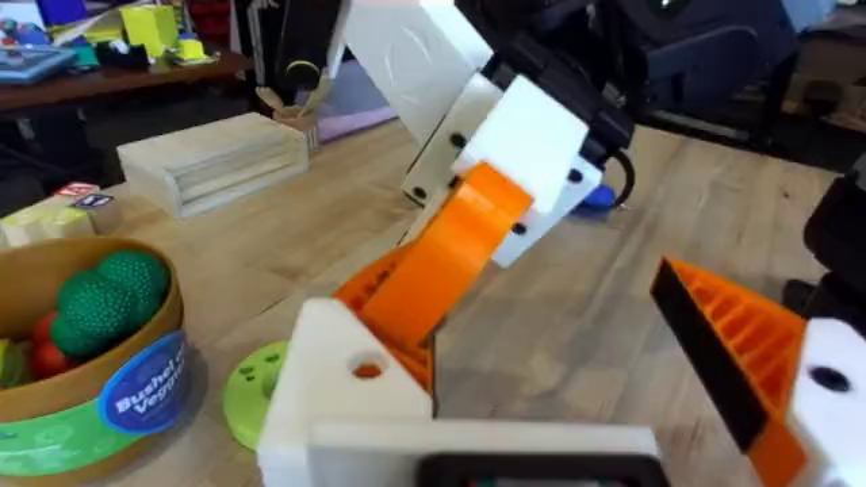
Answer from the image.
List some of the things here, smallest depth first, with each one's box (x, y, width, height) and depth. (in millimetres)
1. green round toy: [50, 250, 120, 111]; 276 mm
2. blue object: [97, 330, 92, 104]; 279 mm
3. red toy vegetable: [31, 341, 43, 38]; 296 mm
4. red toy vegetable: [32, 311, 25, 34]; 314 mm
5. brown toy bucket: [0, 237, 183, 249]; 326 mm
6. green round toy: [223, 341, 65, 108]; 333 mm
7. wooden toy block: [0, 207, 51, 41]; 465 mm
8. wooden toy block: [41, 208, 54, 30]; 473 mm
9. wooden toy block: [72, 193, 50, 42]; 504 mm
10. wooden toy block: [54, 183, 46, 17]; 520 mm
11. wooden box: [118, 114, 191, 104]; 548 mm
12. blue object: [571, 184, 46, 32]; 578 mm
13. blue object: [0, 46, 76, 38]; 1218 mm
14. blue object: [15, 23, 36, 23]; 1403 mm
15. yellow toy block: [120, 5, 59, 53]; 1411 mm
16. yellow toy block: [177, 39, 30, 22]; 1440 mm

